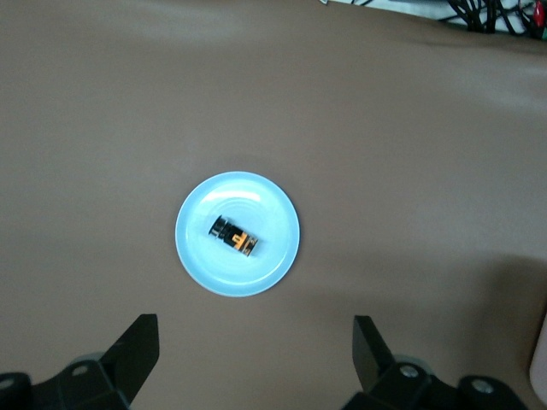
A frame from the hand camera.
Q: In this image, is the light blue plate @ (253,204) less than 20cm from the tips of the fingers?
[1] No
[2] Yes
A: 1
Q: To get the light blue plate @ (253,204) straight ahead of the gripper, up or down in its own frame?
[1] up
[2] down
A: 1
